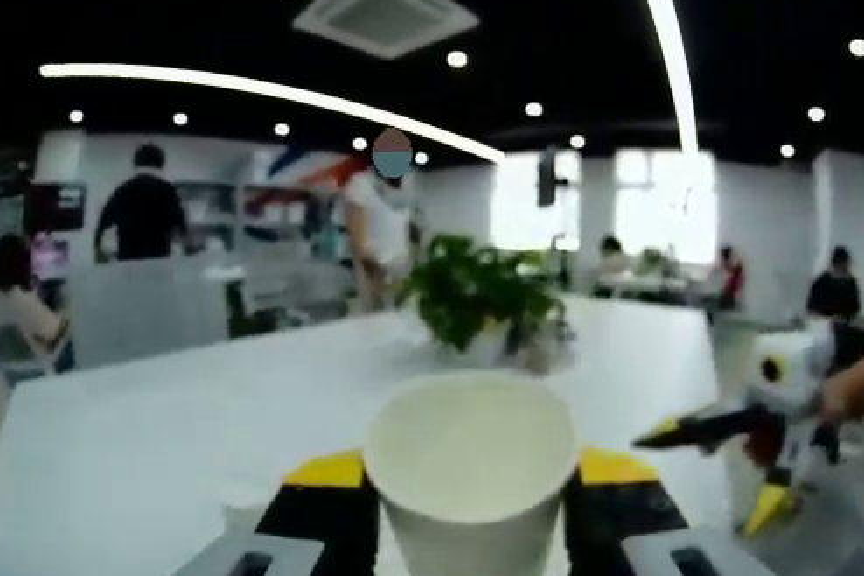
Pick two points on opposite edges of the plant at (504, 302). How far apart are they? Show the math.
Actual size ≈ 38.3 cm
Opposite edges: (404, 281), (561, 315)
Size in pixels = √((561 - 404)² + (315 - 281)²) = 161 px
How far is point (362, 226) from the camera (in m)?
1.652
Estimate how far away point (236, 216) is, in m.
4.558
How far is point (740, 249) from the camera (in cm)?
417.6
